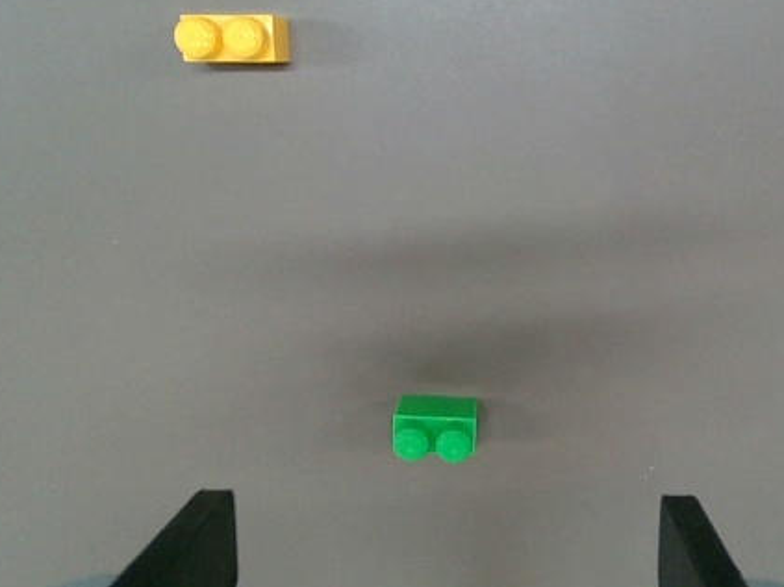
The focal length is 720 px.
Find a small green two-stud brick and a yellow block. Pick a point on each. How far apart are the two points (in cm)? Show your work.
Small green two-stud brick: pixel (440, 424), depth ≈ 53.7 cm
Yellow block: pixel (204, 36), depth ≈ 46.7 cm
Offset across the image ≈ 31.0 cm
Depth offset = 53.7 - 46.7 = 7.0 cm
Total distance = sqrt(offset across the image^2 + depth offset^2) = sqrt(31.0^2 + 7.0^2) = 31.8 cm
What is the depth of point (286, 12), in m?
0.511
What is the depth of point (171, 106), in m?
0.526
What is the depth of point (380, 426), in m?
0.582
